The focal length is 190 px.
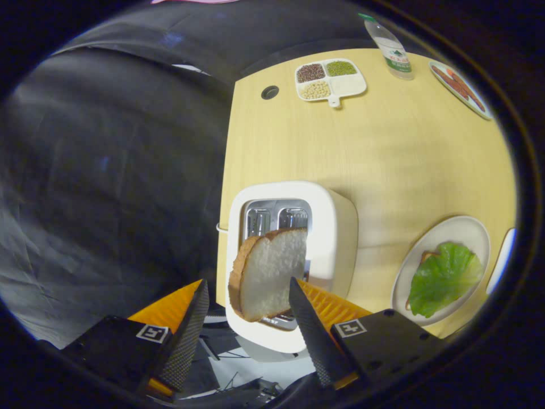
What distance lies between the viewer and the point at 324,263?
14.5cm

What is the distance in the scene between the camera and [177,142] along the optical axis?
525mm

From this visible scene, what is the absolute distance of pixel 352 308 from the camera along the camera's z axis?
90 millimetres

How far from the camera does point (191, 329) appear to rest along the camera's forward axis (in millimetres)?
73

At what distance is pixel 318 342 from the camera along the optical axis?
0.07 meters

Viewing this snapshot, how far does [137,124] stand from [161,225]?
39.1 centimetres

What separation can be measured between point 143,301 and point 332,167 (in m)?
0.80

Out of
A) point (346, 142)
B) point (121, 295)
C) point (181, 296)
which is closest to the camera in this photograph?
point (181, 296)

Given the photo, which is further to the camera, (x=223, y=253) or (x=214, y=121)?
(x=214, y=121)

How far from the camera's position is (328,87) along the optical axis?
312 millimetres

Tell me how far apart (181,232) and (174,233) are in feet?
0.10

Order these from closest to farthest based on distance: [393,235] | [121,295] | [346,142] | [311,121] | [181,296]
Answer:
[181,296], [393,235], [346,142], [311,121], [121,295]

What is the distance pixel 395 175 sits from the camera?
0.26m

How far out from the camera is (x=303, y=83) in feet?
1.14

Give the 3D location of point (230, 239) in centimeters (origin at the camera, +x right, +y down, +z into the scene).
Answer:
(-4.8, 4.7, 21.0)

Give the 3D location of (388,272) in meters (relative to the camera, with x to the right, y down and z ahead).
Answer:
(0.194, 0.123, 0.243)

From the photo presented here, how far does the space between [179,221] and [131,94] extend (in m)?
0.54

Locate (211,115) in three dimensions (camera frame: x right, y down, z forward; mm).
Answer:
(-213, -382, 590)

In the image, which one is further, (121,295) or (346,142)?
(121,295)

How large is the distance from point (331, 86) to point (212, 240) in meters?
0.71

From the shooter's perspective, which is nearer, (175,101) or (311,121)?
(311,121)

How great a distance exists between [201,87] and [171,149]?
30.6cm

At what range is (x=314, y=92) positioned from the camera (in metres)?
0.33
